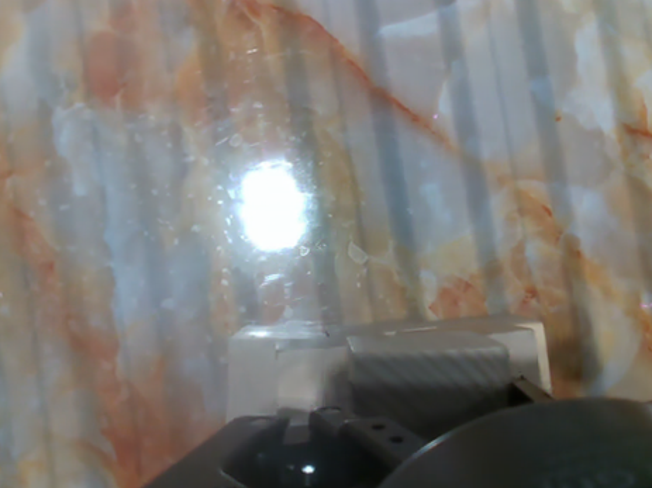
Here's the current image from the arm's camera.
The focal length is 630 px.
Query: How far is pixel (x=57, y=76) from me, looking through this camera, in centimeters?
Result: I'd estimate 34.9 centimeters.
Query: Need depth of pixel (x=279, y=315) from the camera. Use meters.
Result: It's 0.347 meters away.
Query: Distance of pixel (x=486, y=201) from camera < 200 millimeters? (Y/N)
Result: N
